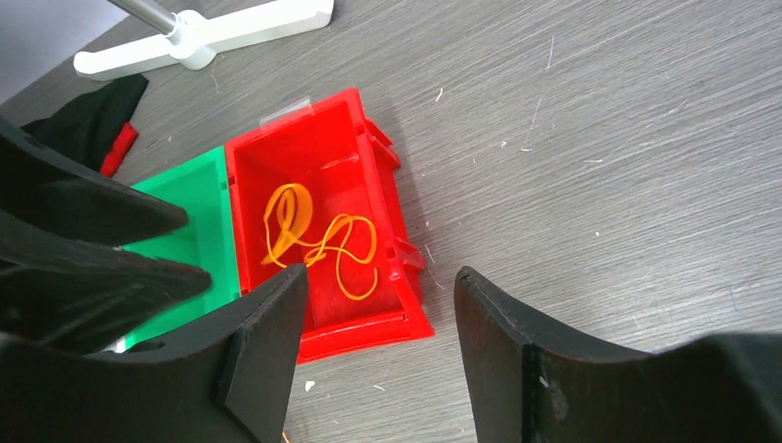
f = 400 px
<question>Suppose the green bin at (x=191, y=185) gets flicked horizontally so it leaves the picture as soon as possible. Does it go left or right? Return JSON.</question>
<answer>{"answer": "left"}</answer>
<question>In standard image coordinates, is the x value of the green bin at (x=191, y=185) greater than half the image width? Return JSON.</question>
<answer>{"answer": "no"}</answer>
